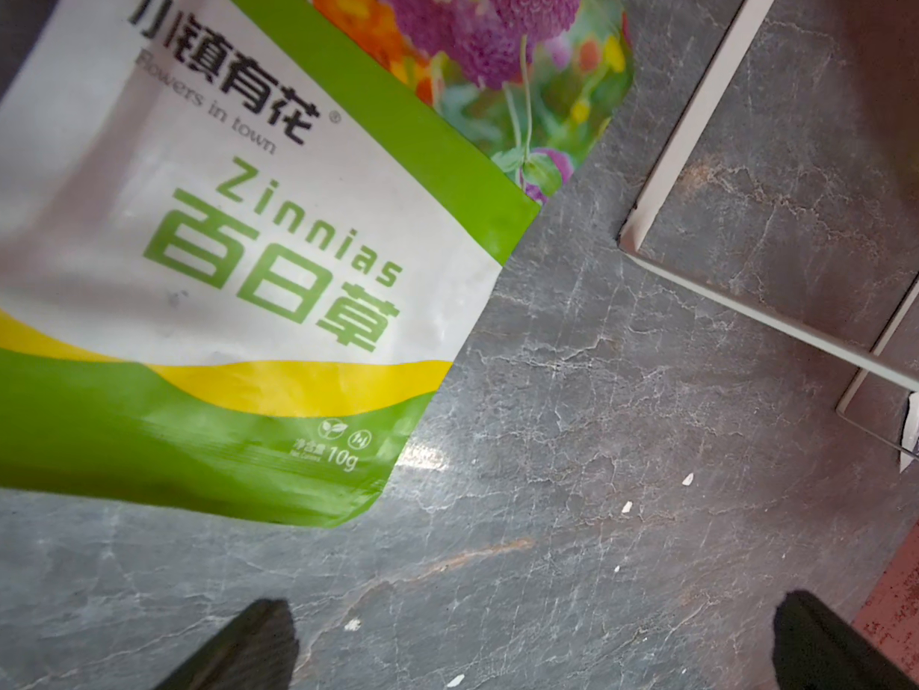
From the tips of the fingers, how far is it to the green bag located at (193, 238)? Estimated at 104 mm.
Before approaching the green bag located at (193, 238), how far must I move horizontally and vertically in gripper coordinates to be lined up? You'd move 75 mm to the left and 55 mm up.
